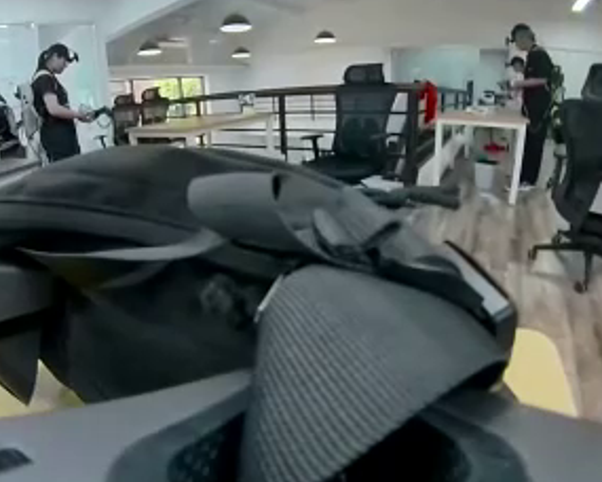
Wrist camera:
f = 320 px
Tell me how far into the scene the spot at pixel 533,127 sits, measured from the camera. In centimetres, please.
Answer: I'd estimate 246.5 cm.
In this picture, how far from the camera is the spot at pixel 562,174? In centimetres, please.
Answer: 150.8 cm or so.
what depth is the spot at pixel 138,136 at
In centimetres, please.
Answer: Depth: 263.9 cm.
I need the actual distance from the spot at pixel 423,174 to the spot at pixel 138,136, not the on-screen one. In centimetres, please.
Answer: I get 271.7 cm.
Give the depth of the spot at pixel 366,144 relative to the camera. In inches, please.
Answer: It's 91.8 in away.
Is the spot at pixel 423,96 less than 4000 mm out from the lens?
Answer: Yes
